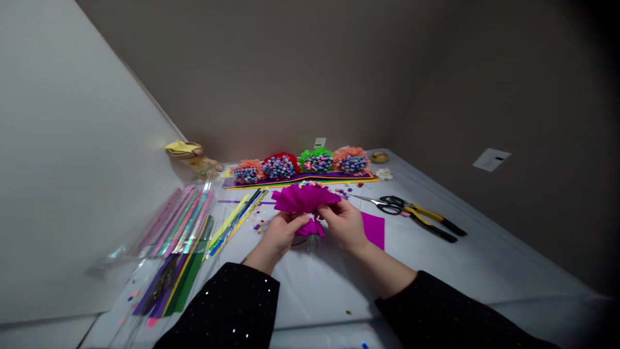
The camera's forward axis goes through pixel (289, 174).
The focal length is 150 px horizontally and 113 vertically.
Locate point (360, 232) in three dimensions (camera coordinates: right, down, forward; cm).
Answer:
(12.0, 13.1, 25.9)

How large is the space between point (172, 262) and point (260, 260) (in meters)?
0.217

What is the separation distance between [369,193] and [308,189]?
27.0cm

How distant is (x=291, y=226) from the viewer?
0.280m

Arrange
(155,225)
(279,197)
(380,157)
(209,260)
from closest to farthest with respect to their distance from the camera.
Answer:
(279,197), (209,260), (155,225), (380,157)

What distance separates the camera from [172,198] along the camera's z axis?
0.473m

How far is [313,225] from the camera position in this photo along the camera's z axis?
28.7 cm

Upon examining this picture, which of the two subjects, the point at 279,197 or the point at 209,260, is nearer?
the point at 279,197

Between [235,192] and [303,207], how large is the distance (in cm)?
29.4

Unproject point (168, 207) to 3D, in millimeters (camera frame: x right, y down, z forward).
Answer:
(-353, 128, 441)

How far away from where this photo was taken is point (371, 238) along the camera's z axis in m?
0.340

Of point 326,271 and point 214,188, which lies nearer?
point 326,271

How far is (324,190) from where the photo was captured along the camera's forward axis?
0.265 m

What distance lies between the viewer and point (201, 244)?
1.177 ft

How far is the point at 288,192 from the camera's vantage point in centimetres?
27.7

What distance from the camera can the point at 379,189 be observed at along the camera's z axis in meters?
0.457

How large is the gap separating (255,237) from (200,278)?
0.452 feet

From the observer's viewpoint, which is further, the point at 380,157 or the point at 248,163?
the point at 380,157

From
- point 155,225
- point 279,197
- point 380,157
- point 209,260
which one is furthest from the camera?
point 380,157

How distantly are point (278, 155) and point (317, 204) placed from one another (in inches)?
11.17

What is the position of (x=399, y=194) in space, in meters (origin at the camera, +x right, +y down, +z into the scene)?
(0.310, 0.076, 0.431)

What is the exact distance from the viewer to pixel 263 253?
263 millimetres

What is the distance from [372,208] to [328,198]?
0.215 metres
